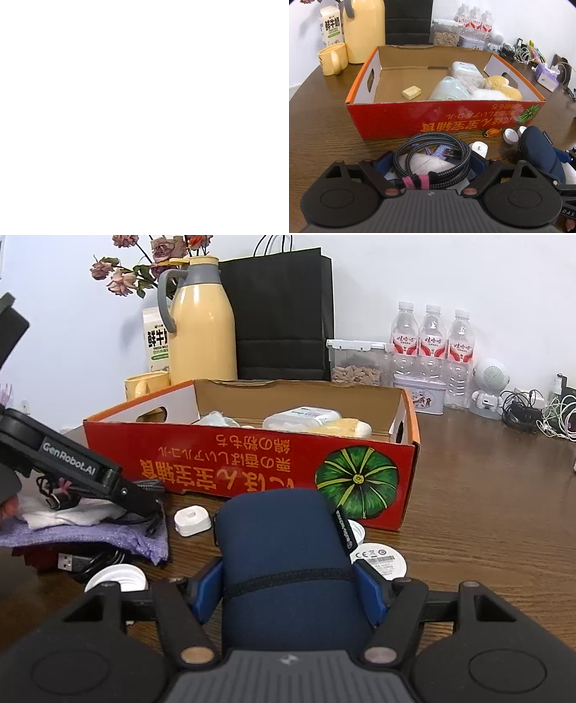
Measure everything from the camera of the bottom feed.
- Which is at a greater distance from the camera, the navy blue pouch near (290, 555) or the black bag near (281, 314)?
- the black bag
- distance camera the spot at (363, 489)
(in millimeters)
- 214 millimeters
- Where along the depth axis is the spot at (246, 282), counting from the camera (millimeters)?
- 594 millimeters
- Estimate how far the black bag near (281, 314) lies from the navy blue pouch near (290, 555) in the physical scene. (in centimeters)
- 59.3 centimeters
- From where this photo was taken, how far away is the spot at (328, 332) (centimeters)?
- 62.0 centimeters
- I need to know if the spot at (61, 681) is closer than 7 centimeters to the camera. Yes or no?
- yes
